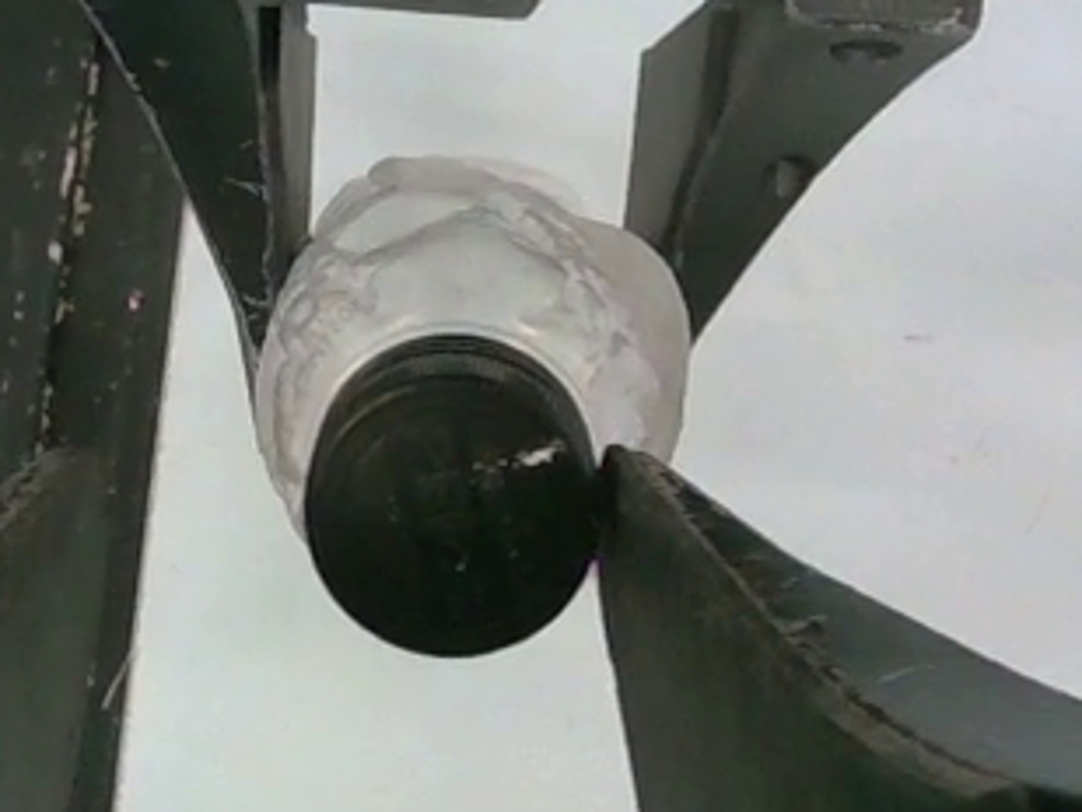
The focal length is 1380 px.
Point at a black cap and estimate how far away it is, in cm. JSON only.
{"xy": [453, 505], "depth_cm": 13.9}
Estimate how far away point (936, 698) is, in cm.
8.0
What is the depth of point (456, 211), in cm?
18.7
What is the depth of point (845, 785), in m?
0.072
